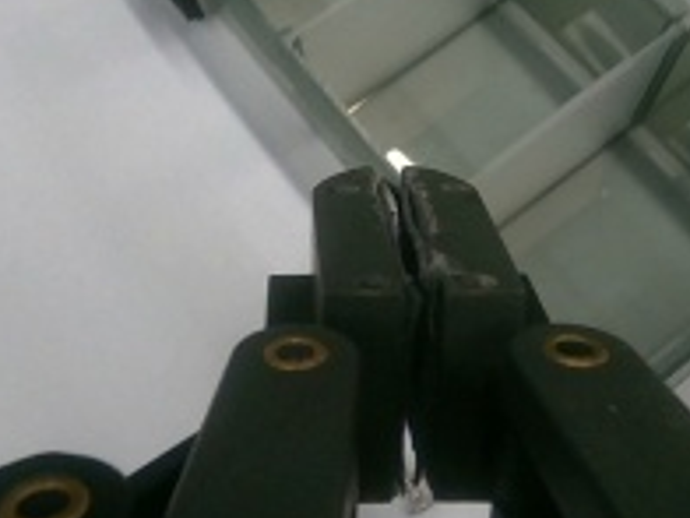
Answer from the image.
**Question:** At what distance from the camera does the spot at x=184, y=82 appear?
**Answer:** 20.6 cm

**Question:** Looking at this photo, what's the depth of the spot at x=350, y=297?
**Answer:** 7.9 cm

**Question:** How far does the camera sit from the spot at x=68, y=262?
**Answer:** 19.3 cm

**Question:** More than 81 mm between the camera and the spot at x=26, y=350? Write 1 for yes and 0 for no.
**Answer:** 1

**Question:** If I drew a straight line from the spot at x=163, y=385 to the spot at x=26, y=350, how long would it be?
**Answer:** 3.7 cm

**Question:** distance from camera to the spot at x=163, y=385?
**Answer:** 18.2 cm

